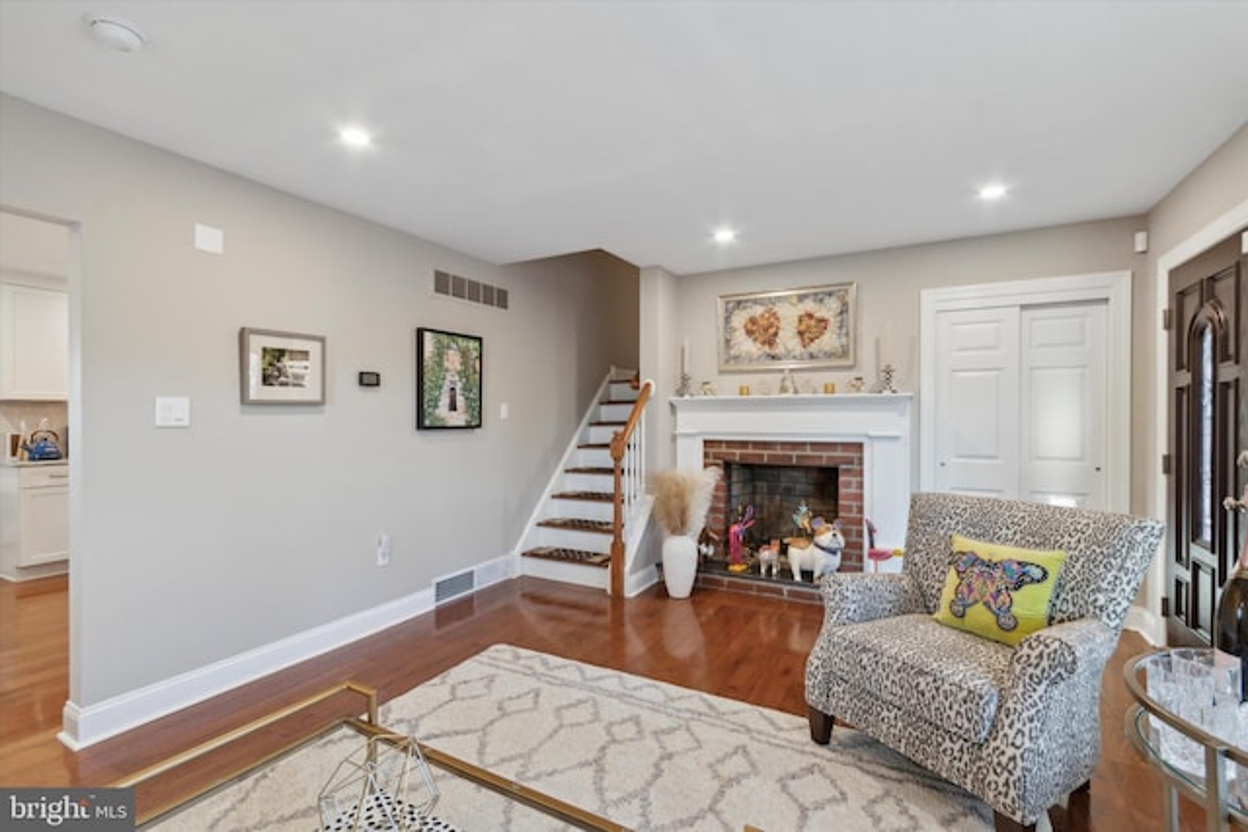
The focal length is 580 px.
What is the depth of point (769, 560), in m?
4.113
